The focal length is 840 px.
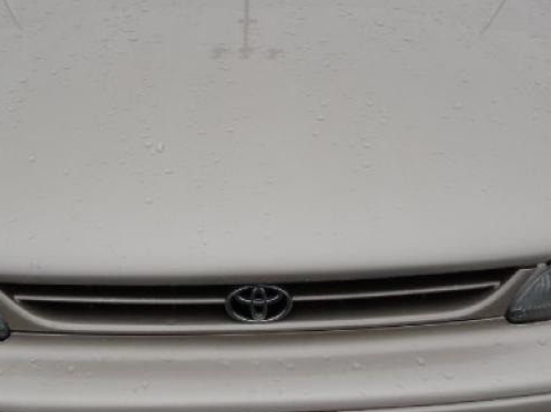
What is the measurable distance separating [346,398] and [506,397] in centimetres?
23

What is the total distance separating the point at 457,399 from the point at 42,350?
61 cm

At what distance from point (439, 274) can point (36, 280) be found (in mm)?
601

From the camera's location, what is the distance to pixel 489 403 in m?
1.24

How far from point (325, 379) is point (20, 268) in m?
0.48

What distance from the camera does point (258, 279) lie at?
1240 mm

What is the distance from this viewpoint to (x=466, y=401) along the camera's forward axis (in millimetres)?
1237

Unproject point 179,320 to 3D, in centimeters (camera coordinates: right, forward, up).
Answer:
(-15, 128, -17)

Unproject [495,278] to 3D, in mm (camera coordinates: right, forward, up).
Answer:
(333, 1303, -109)

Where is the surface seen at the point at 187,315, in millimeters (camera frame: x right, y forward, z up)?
(-133, 1280, -164)

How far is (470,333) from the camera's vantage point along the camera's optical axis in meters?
1.30

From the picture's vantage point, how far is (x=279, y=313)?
4.18 ft

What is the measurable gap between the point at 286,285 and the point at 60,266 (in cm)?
33

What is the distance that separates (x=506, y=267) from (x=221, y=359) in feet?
1.48

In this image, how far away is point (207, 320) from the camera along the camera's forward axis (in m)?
1.28

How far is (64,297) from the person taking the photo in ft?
4.15

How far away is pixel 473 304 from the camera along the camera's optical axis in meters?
1.31

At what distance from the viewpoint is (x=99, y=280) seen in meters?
1.24
